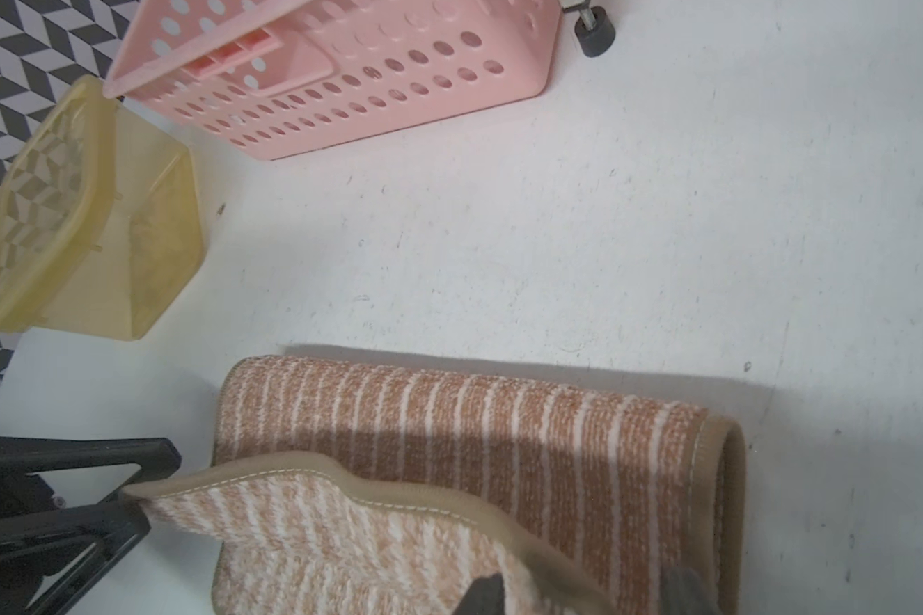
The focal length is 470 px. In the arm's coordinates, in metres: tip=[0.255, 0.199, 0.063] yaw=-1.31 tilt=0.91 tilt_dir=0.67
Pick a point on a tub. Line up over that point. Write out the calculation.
Tub: pixel (136, 279)
Where the gripper would land: (537, 580)
Offset right in the image: about -0.315 m
Offset up in the image: about 0.140 m
Image right, in the arm's axes = (cos(yaw), sin(yaw)) = (cos(-1.31), sin(-1.31)) = (0.258, -0.966)
Image up, in the arm's axes = (-sin(yaw), cos(yaw)) = (0.966, 0.258)
Move = offset right * image right + offset up * image up = -0.315 * (0.258, -0.966) + 0.140 * (0.966, 0.258) = (0.054, 0.340) m
Target = tip + move = (0.255, 0.199) + (0.054, 0.340) = (0.309, 0.539) m
Distance to move = sqrt(0.054^2 + 0.340^2) = 0.344 m
Lined up before the move (within 0.02 m)? 0.344 >= 0.02, so no
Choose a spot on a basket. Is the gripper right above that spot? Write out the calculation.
Basket: pixel (386, 91)
Where the gripper would land: (537, 580)
Offset right in the image: about -0.087 m
Offset up in the image: about 0.177 m
Image right, in the arm's axes = (cos(yaw), sin(yaw)) = (cos(-1.31), sin(-1.31)) = (0.258, -0.966)
Image up, in the arm's axes = (-sin(yaw), cos(yaw)) = (0.966, 0.258)
Move = offset right * image right + offset up * image up = -0.087 * (0.258, -0.966) + 0.177 * (0.966, 0.258) = (0.149, 0.130) m
Target = tip + move = (0.255, 0.199) + (0.149, 0.130) = (0.404, 0.329) m
Distance to move = sqrt(0.149^2 + 0.130^2) = 0.198 m
Lined up (within 0.02 m)? 0.198 >= 0.02, so no
